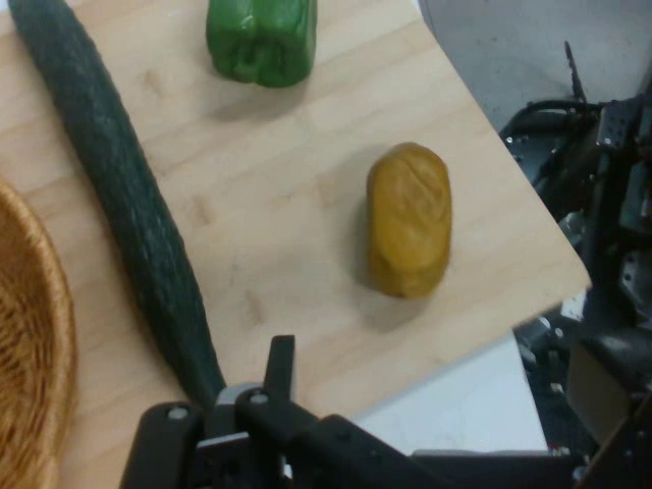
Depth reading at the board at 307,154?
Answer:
40.0 centimetres
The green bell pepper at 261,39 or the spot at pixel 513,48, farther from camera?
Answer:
the spot at pixel 513,48
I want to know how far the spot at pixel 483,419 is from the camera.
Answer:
36.6 centimetres
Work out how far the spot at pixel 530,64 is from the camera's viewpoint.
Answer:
104.6 centimetres
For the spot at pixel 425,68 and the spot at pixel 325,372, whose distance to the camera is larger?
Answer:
the spot at pixel 425,68
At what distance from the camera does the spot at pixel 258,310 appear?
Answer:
37.1 centimetres
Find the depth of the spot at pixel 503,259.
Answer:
38.0 centimetres
